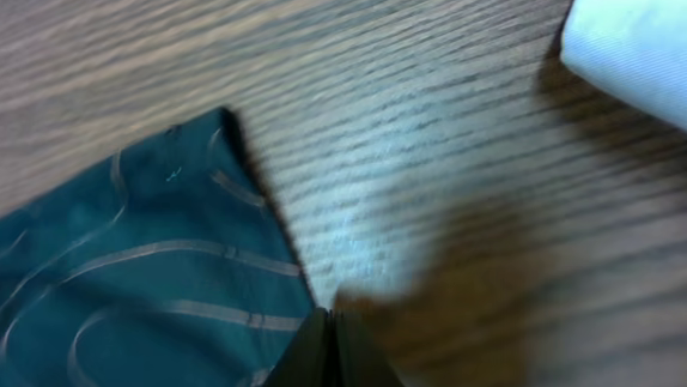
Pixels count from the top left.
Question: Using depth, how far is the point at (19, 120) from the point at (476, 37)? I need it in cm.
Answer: 15.6 cm

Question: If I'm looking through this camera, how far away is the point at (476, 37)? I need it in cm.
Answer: 10.5 cm

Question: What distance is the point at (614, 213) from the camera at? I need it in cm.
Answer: 9.7 cm

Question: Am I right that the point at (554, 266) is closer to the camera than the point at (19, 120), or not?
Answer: yes

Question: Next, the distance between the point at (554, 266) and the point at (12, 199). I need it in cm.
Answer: 17.5 cm

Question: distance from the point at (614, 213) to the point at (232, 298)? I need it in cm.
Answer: 10.4 cm

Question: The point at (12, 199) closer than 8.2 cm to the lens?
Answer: no

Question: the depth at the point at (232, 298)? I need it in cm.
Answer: 11.3 cm

